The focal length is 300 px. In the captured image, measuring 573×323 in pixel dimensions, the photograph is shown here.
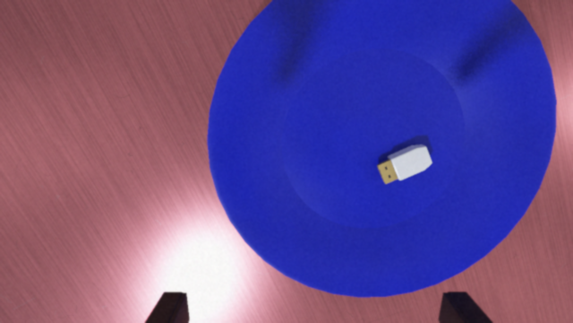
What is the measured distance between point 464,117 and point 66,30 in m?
0.256

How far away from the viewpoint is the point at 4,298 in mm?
237

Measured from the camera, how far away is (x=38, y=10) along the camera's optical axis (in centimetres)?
18.4

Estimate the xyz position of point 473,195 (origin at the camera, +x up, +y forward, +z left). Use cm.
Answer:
(-2.2, 20.2, -12.5)

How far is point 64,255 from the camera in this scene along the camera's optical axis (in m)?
0.227

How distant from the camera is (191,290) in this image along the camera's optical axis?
0.234 metres

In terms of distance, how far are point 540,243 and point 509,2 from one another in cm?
17.0

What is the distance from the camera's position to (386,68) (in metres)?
0.188

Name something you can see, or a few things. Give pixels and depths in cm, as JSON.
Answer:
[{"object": "plug", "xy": [405, 163], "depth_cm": 19.4}, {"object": "plate", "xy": [367, 107], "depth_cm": 19.4}]

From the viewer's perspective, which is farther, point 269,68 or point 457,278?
point 457,278

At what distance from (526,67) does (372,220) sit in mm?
129

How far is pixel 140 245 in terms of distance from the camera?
22.4 cm

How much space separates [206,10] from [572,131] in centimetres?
25.0

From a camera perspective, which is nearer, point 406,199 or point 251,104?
point 251,104

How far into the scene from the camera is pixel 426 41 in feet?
0.592

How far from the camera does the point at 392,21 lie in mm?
176

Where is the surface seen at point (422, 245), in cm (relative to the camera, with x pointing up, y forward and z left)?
(-5.8, 21.0, -9.4)

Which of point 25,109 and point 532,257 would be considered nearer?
point 25,109
